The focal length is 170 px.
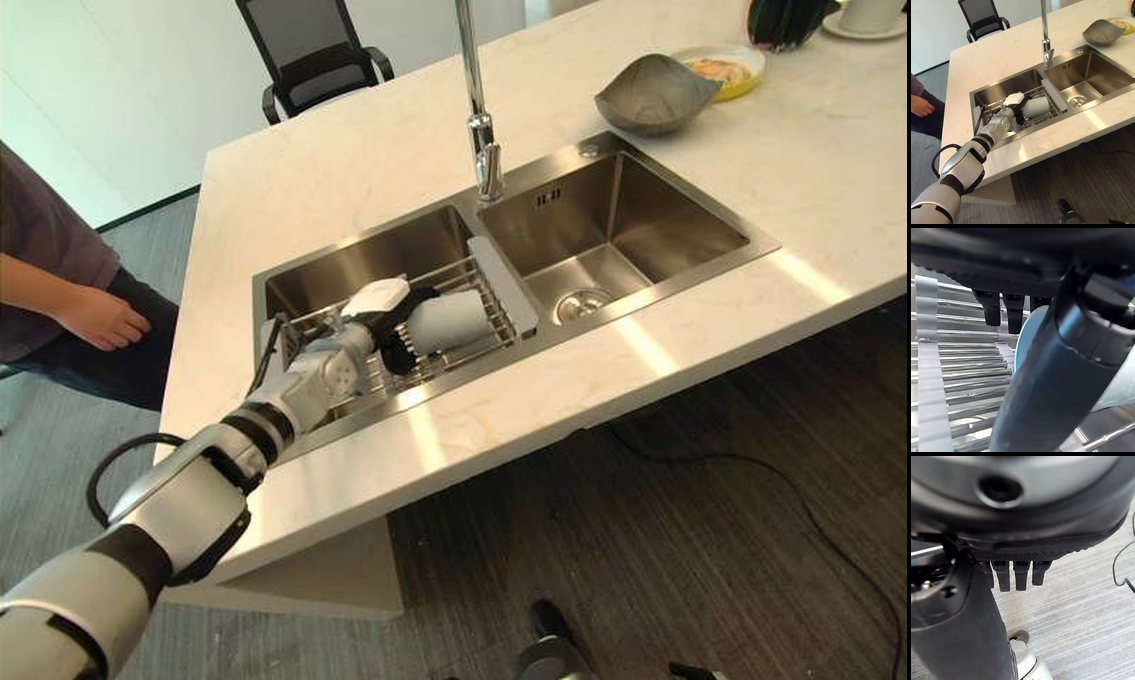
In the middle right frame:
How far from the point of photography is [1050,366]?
5.7 cm

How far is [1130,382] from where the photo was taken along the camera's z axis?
0.127 meters

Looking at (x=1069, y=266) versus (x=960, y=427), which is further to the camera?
(x=960, y=427)

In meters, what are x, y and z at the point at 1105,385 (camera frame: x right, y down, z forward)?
(0.029, 0.016, 0.059)

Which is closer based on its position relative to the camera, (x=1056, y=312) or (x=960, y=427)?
(x=1056, y=312)

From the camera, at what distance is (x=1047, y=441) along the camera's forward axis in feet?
0.244

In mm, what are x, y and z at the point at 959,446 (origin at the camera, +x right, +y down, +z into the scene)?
(-42, 71, 124)

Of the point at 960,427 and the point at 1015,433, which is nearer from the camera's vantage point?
the point at 1015,433

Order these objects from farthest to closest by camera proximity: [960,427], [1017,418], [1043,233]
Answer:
[960,427] > [1017,418] > [1043,233]

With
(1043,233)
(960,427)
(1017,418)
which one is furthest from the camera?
(960,427)

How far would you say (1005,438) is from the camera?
79mm

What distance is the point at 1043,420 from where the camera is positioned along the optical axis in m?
0.068

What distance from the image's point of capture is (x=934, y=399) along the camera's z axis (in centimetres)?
15.2

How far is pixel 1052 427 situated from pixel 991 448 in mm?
40

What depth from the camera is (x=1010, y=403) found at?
0.071 m

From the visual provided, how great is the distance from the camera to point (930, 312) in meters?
0.223

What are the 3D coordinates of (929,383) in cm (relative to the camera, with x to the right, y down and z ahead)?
(-8.1, 3.8, 16.5)

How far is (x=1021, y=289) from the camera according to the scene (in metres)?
0.079

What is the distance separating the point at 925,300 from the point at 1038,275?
0.198 meters

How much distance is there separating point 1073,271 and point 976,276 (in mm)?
36

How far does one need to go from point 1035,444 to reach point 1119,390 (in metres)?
0.083

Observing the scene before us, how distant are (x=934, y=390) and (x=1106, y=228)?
167mm
